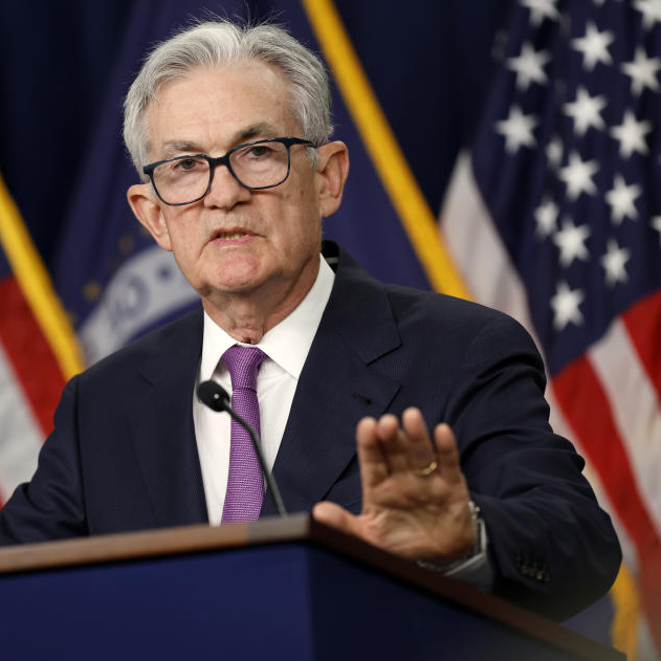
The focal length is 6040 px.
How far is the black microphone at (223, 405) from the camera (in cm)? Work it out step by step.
Opposite edges: (197, 385), (287, 512)
Physical span across the view ≈ 12.3 cm
Span in the image = √((287 - 197)² + (512 - 385)²) = 156 px
Depth = focal length · physical span / span in the image = 6040 · 12.3 / 156 = 476.2 cm
